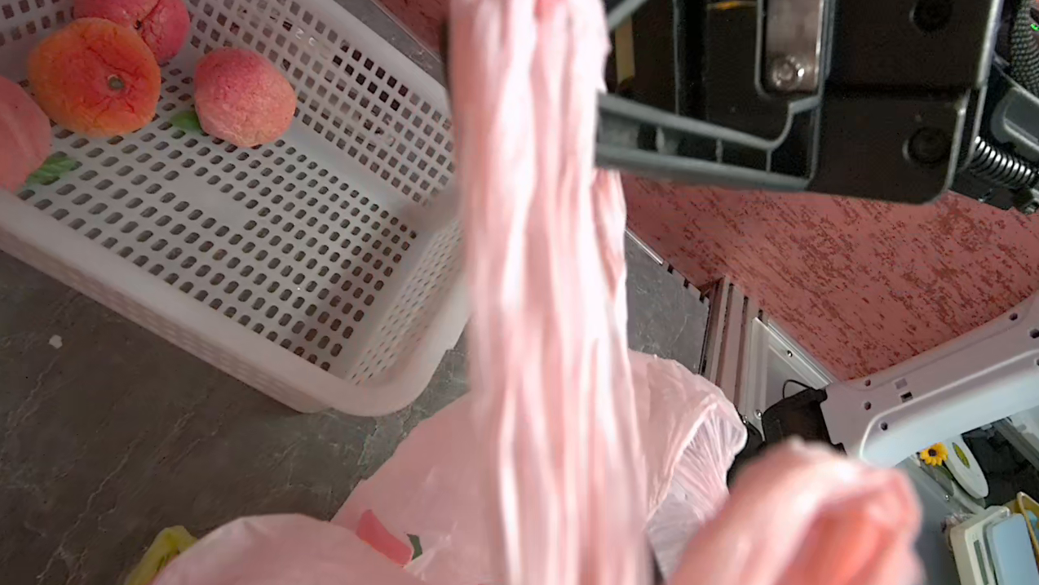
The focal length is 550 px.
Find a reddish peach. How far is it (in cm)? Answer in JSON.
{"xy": [246, 101], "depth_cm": 38.9}
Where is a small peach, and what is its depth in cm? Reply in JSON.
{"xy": [95, 74], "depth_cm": 33.0}
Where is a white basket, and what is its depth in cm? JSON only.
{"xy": [285, 254], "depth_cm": 40.1}
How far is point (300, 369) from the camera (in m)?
0.268
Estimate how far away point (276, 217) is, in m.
0.413
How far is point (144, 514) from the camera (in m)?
0.283
